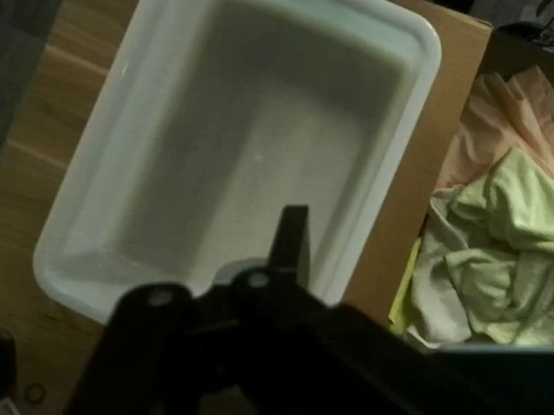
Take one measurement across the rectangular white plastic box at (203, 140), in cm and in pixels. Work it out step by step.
Physical size ≈ 27.3 cm
Endpoints: (99, 96), (377, 215)
Size in the image = √((377 − 99)² + (215 − 96)²) = 302 px
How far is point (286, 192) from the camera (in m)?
0.571
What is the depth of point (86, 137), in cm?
49.3
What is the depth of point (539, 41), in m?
0.994
